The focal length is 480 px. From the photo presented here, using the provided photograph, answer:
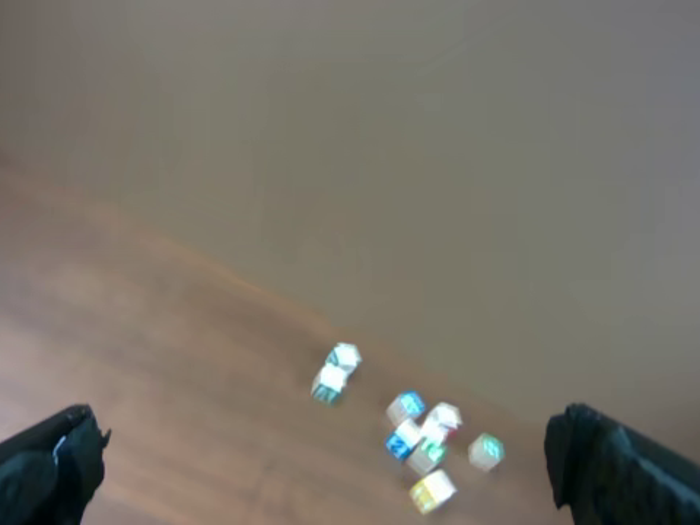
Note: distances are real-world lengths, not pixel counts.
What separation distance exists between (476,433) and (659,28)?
0.563m

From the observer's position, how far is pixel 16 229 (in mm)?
562

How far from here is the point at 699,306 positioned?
2.224 feet

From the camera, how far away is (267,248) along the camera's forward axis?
69.9 centimetres

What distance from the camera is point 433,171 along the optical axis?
619 mm

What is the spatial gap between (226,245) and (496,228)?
38.7 cm

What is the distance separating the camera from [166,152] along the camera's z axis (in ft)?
2.107

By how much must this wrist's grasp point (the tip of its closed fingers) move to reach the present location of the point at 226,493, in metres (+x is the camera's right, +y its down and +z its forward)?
(-0.113, 0.186, 0.349)

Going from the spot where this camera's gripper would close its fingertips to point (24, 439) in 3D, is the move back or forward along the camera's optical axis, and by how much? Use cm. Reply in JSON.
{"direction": "back", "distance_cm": 2.1}

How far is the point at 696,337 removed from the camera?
0.702 metres

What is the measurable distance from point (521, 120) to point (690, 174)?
0.220m

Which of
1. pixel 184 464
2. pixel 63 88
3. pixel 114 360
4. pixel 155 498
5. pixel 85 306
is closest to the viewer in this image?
pixel 155 498

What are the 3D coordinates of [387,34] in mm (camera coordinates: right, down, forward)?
(42, -263, 545)

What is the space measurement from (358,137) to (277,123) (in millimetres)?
105

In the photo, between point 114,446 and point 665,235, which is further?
point 665,235

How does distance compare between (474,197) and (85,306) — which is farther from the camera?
(474,197)

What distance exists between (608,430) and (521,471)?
0.705m

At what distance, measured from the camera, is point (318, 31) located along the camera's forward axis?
550 mm

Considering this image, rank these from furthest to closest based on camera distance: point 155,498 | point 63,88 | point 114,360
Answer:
point 63,88 > point 114,360 > point 155,498

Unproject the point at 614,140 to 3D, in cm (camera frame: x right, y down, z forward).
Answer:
(31.9, -14.7, 58.0)

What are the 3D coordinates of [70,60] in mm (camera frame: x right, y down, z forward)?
(-362, -262, 594)

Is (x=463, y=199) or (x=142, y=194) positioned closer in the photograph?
(x=463, y=199)

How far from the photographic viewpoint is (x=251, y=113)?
605 mm

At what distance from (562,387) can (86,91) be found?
2.712ft

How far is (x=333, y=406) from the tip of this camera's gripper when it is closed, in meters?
0.533

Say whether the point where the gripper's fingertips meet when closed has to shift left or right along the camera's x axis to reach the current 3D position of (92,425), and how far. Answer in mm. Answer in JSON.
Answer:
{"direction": "left", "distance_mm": 47}

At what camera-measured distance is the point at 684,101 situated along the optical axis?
21.71 inches
